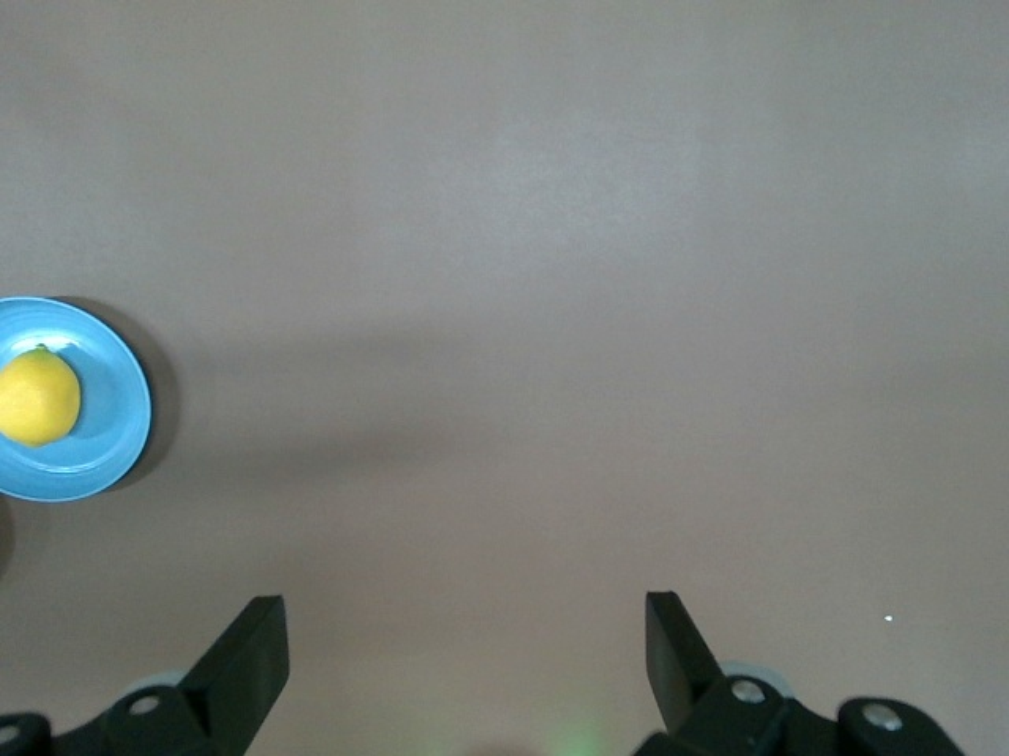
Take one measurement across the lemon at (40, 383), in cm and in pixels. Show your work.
Real span ≈ 9.0 cm
Endpoints: (40, 345), (40, 444)
Span in the image = 444 − 345 = 99 px
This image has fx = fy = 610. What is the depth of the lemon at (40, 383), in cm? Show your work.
Depth = focal length × real span ÷ span in the image = 610 × 9.0 ÷ 99 = 55.5 cm
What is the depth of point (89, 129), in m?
0.544
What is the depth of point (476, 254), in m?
0.587
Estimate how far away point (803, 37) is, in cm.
56.8
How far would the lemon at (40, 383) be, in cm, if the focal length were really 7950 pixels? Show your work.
Depth = focal length × real span ÷ span in the image = 7950 × 9.0 ÷ 99 = 722.7 cm
